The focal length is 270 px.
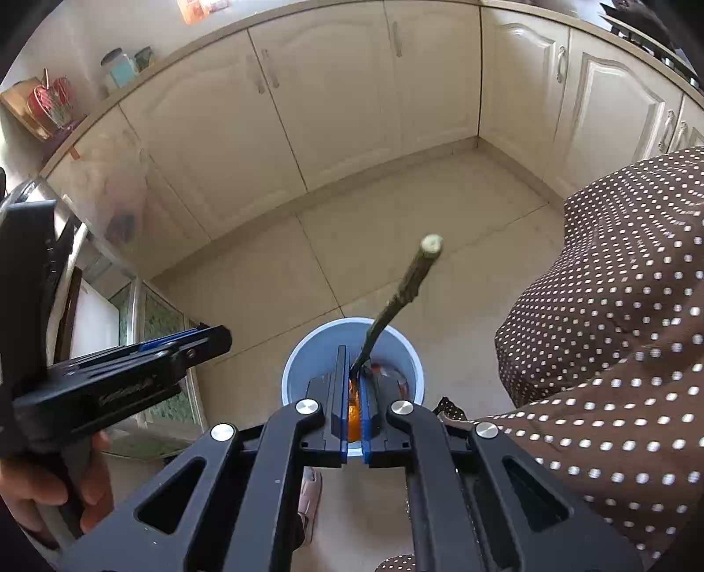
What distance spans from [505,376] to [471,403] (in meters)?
0.36

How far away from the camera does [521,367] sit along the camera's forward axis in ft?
0.77

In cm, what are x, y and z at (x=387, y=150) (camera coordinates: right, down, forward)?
(14.8, -55.1, 98.3)

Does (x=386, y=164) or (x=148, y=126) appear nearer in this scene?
(x=148, y=126)

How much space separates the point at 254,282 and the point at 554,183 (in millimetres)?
1216

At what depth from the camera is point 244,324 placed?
84.1 centimetres

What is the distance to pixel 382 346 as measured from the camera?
526 millimetres

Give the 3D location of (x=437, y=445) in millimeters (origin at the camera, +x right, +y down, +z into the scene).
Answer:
(23, 42, 61)

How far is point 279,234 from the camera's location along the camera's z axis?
3.330 ft

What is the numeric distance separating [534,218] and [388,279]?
0.64 m

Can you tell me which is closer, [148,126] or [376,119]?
[148,126]

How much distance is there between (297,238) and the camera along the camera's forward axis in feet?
3.24

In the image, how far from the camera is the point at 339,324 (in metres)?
0.50

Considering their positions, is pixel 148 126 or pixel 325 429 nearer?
pixel 325 429

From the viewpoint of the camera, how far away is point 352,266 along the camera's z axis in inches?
34.53

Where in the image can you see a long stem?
[396, 299]

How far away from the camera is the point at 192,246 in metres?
0.95

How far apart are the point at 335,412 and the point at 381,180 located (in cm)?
111.7
